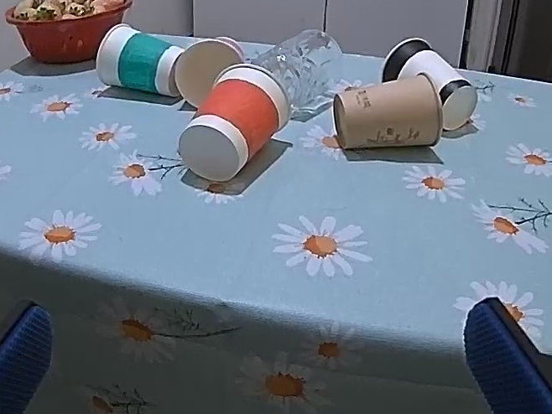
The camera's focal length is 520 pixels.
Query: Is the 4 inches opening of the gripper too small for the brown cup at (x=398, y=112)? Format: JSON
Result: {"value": false}
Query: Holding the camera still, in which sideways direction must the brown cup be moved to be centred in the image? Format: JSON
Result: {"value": "left"}
